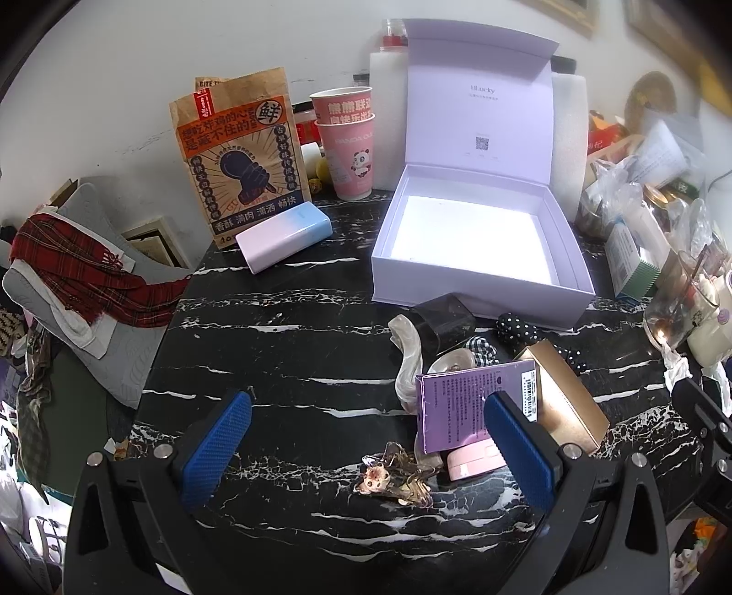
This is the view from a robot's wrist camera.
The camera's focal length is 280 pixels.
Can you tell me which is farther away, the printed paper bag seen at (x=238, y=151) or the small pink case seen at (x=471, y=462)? That's the printed paper bag.
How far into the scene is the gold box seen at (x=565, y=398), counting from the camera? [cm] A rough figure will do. About 15 cm from the camera.
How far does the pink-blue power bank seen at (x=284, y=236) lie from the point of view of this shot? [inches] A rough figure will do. 13 in.
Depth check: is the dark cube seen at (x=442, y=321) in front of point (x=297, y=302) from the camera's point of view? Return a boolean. True
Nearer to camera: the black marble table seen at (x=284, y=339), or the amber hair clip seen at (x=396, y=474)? Looks like the amber hair clip.
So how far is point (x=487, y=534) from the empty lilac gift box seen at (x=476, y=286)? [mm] About 210 mm, straight-line.
